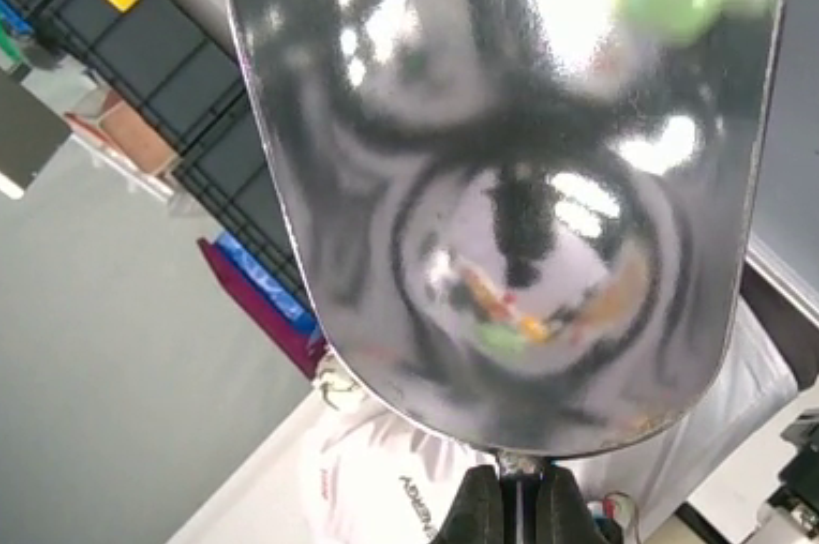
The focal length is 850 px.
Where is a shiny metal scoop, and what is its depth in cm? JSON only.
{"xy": [507, 48], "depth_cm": 9.4}
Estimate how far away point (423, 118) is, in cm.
10.1
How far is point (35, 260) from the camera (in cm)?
263.0
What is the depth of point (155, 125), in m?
2.260
